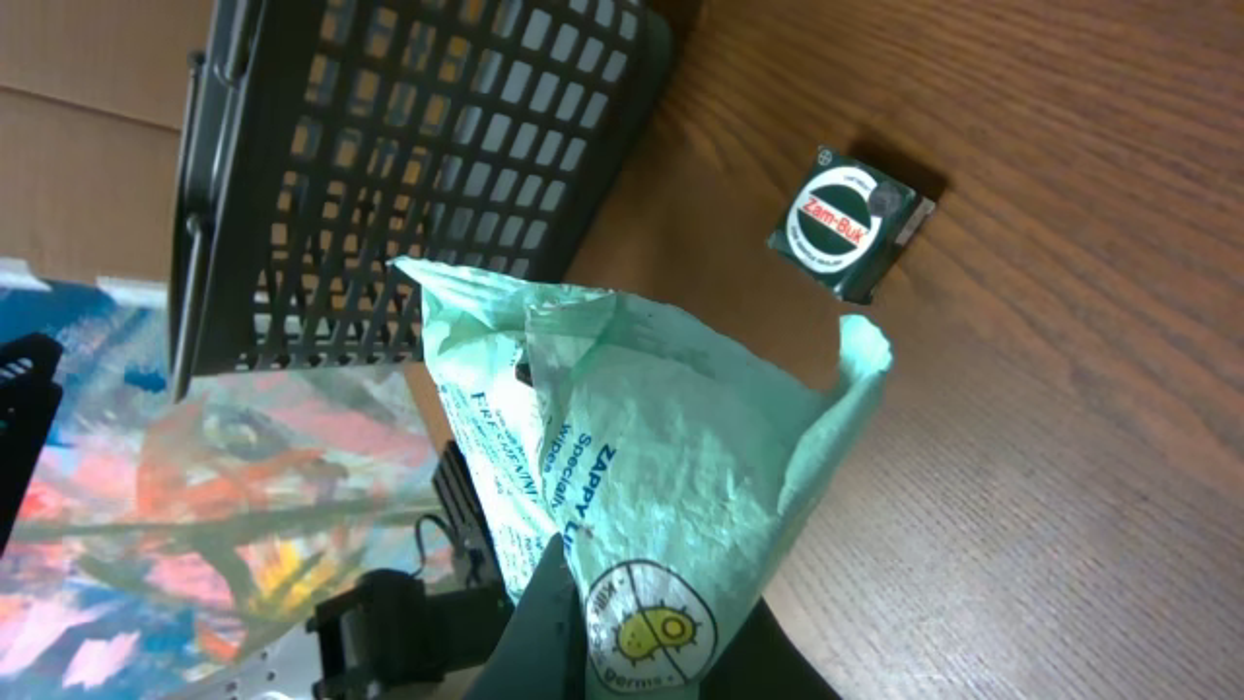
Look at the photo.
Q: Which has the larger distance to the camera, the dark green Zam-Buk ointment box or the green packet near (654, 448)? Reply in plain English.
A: That would be the dark green Zam-Buk ointment box.
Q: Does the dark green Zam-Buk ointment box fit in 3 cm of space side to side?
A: no
